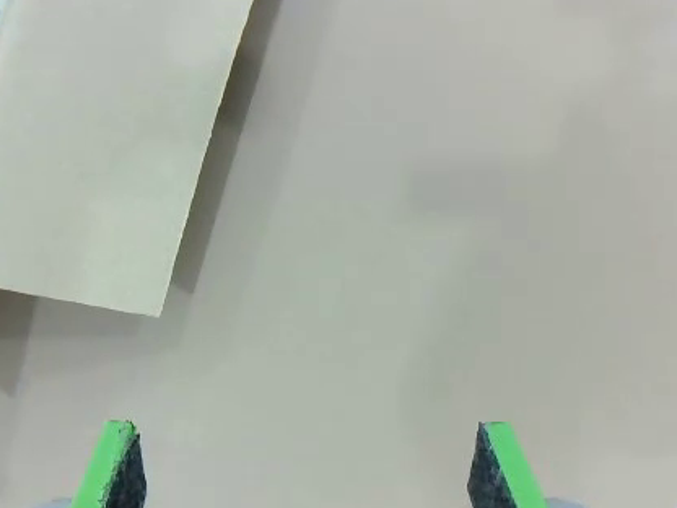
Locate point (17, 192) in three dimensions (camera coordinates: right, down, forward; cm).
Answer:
(-15.9, -3.2, 26.2)

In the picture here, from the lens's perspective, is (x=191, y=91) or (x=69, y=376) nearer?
(x=191, y=91)

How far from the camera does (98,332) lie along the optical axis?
352mm

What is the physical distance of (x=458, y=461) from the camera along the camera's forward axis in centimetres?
34.5

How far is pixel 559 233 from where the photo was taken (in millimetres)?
336

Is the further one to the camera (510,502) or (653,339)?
(653,339)

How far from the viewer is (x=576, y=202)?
33.5cm

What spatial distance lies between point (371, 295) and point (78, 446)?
221mm

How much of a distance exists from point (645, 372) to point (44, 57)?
390mm

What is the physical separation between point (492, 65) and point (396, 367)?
189mm

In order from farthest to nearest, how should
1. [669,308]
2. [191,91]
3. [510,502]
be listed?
[669,308], [191,91], [510,502]

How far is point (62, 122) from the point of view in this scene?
0.874ft

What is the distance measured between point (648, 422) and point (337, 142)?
0.874 ft

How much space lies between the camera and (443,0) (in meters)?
0.334

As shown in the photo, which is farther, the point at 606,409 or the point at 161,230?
the point at 606,409

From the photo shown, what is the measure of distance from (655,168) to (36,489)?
0.471 m

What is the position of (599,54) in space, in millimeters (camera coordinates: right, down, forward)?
(163, -126, 331)

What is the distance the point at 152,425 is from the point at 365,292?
0.527 feet

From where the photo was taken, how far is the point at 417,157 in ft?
1.111

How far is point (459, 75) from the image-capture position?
33.6cm

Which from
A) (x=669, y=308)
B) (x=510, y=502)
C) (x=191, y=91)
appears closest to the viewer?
(x=510, y=502)

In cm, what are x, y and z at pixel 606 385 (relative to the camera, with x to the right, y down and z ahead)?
(16.9, 8.0, 33.8)

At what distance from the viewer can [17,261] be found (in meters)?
0.266
